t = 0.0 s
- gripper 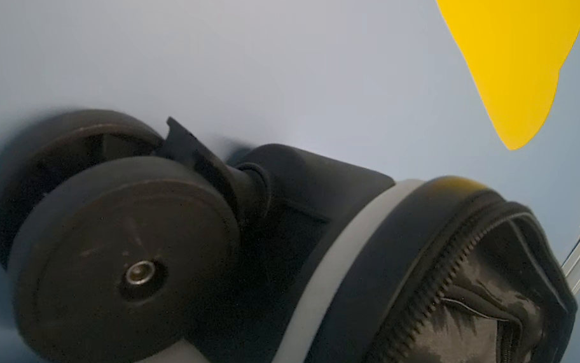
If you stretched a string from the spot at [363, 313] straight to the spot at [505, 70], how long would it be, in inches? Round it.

9

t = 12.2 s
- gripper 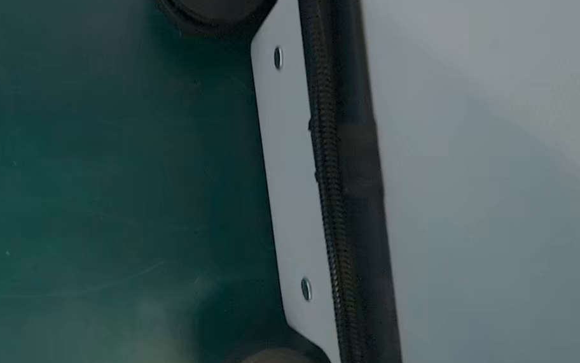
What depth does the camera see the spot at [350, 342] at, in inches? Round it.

5

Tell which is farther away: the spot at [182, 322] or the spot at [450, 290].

spot at [182, 322]

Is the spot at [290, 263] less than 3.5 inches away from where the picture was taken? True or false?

false

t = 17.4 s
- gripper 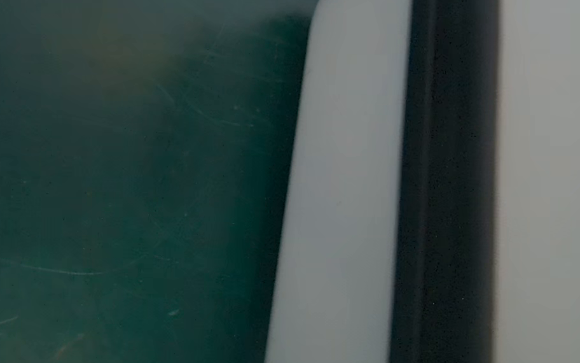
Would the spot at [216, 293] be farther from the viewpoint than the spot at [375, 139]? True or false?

true

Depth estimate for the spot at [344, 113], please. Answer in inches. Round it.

7

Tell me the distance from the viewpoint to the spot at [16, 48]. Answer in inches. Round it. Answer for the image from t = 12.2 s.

8

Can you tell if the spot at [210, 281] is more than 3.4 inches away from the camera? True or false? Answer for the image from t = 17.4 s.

true

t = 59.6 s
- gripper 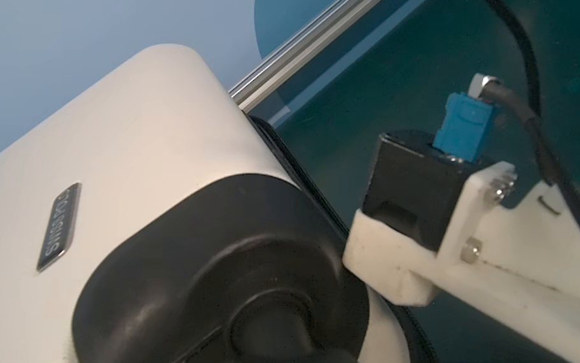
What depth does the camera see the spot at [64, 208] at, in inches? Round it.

7

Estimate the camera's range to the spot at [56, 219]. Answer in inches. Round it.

7

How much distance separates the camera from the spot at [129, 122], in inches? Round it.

8

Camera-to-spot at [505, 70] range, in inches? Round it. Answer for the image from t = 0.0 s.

10

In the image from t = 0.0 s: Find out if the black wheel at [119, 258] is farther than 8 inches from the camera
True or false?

false

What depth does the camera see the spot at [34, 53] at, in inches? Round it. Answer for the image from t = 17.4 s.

6

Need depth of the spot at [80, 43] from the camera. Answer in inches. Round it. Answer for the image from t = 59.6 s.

18

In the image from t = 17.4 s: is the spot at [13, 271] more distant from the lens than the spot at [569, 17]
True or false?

true

